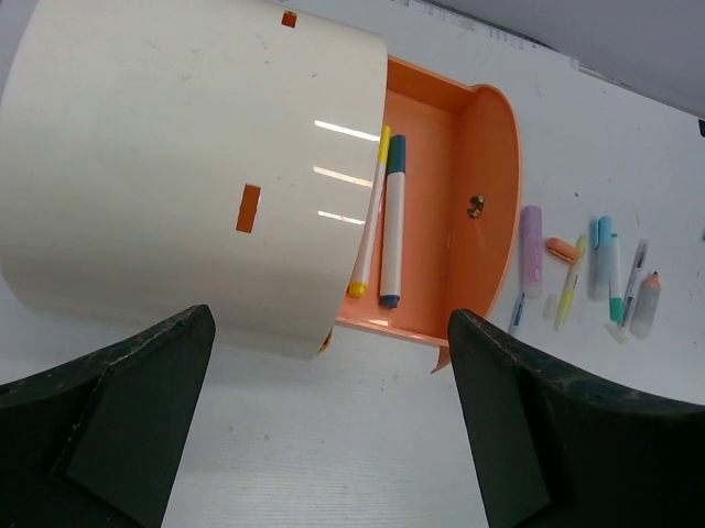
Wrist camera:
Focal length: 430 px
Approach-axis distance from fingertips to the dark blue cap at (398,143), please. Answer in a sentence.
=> Along the tool axis, the dark blue cap at (398,143) sits beyond the tool tip by 18.0 centimeters.
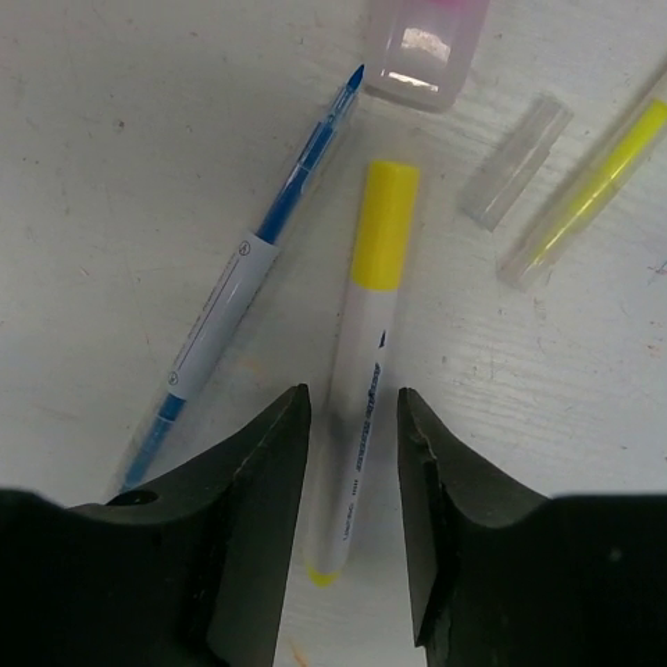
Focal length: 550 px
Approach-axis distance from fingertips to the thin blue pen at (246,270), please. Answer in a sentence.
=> Along the tool axis, the thin blue pen at (246,270) sits beyond the tool tip by 2.1 centimeters.
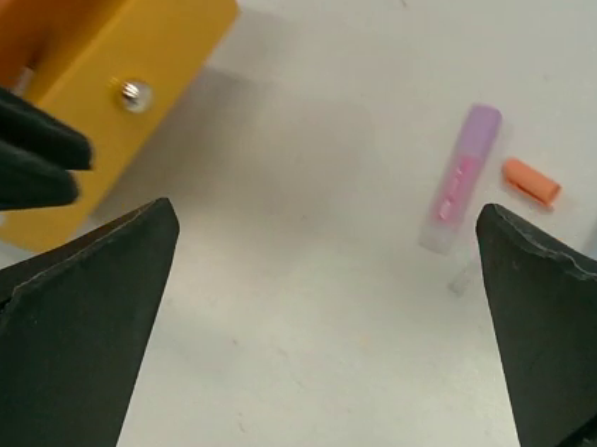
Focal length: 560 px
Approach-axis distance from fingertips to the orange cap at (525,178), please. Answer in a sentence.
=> Along the tool axis, the orange cap at (525,178) sits beyond the tool tip by 15.0 centimeters.
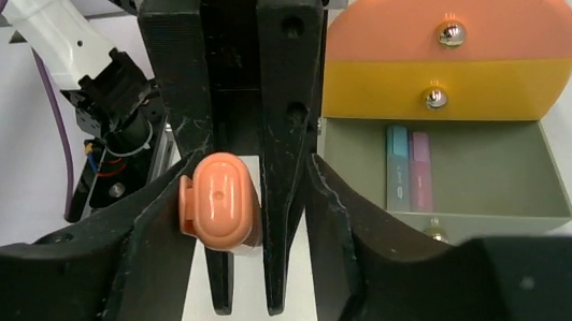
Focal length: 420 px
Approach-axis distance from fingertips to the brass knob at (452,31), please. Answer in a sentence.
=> Along the tool axis, the brass knob at (452,31) sits beyond the tool tip by 18.5 centimeters.
